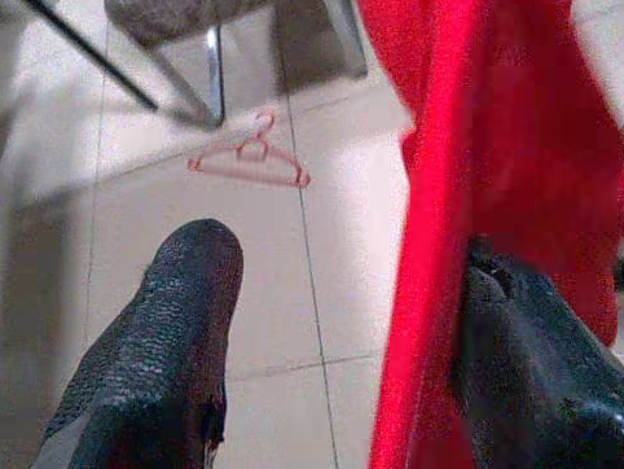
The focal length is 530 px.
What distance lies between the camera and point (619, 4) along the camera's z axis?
39.54 inches

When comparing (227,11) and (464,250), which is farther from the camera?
(227,11)

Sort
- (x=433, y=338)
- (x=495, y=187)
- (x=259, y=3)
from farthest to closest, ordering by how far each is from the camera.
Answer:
(x=259, y=3) → (x=495, y=187) → (x=433, y=338)

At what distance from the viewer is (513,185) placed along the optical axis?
10.1cm

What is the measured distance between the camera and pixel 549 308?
0.234ft

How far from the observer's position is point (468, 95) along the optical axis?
0.260 feet

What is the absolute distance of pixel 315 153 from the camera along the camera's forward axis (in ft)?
3.65

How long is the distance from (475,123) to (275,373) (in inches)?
36.47

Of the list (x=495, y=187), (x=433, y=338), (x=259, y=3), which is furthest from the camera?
(x=259, y=3)

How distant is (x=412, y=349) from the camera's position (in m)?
0.07

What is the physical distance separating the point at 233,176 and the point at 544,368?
3.679ft

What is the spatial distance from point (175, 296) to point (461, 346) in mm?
44

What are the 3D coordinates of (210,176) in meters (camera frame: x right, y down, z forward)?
(-0.231, -0.130, 1.180)

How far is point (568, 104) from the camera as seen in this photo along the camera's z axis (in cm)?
9.9

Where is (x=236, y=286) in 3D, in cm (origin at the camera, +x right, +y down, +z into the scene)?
(-1.3, 0.9, 8.8)

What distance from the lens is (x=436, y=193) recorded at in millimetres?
71

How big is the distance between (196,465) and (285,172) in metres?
1.07

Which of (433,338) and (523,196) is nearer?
(433,338)

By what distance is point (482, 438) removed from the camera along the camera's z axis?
0.241ft

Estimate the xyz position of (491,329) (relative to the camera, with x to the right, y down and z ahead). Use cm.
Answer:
(2.5, 1.3, 7.5)

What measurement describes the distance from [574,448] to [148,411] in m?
0.05

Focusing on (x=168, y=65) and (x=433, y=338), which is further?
(x=168, y=65)

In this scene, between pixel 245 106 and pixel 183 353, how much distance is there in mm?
1213
